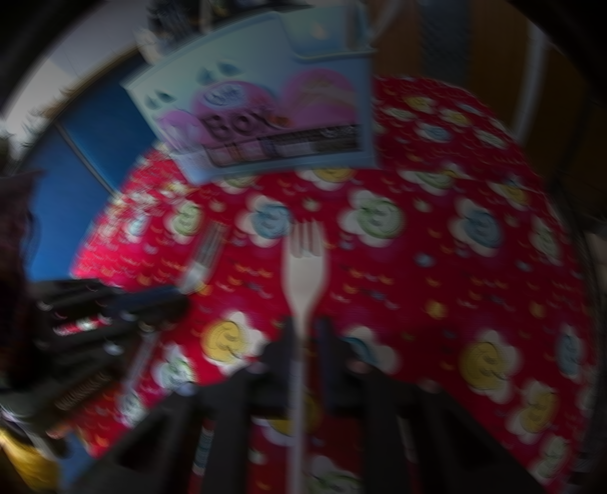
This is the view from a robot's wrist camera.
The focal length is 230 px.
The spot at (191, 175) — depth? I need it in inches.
~7.8 inches
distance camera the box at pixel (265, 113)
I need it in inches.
~5.2 inches
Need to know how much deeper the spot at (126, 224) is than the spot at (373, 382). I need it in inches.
~5.1 inches
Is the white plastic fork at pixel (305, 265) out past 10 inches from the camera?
nope
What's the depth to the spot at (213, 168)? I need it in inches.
~7.2 inches
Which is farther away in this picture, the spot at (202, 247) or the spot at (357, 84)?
the spot at (202, 247)
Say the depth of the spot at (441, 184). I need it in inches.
~5.3 inches
